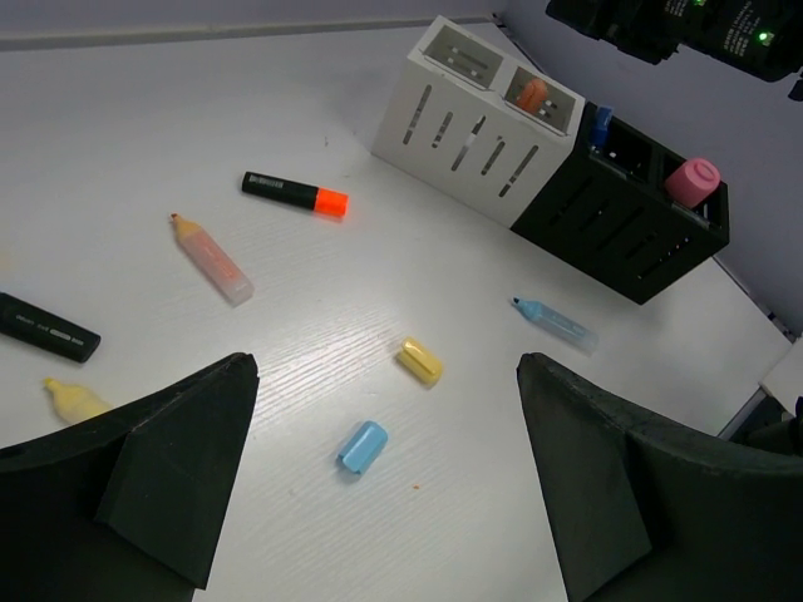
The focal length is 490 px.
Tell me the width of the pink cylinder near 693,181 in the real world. 5.3 cm, roughly.
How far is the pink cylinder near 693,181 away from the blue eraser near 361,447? Somewhere around 42.5 cm.
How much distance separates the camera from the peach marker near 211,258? It's roughly 42.6 cm from the lens.
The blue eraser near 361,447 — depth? Looks like 38.3 cm.
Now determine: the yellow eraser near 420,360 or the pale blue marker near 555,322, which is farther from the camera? I think the pale blue marker.
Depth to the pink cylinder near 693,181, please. Roughly 50.1 cm.
